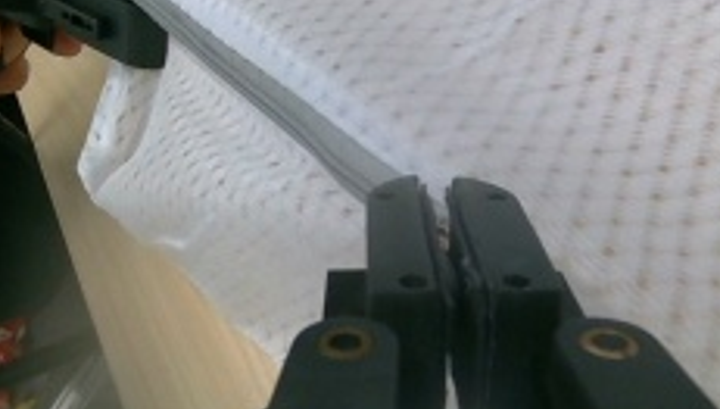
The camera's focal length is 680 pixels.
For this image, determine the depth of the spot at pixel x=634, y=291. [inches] 5.0 inches
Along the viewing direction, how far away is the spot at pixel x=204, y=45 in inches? 7.1 inches
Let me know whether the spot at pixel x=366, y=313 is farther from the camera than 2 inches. yes
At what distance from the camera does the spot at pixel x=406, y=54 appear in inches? 6.7 inches
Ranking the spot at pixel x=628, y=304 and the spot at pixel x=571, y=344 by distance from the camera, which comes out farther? the spot at pixel x=628, y=304
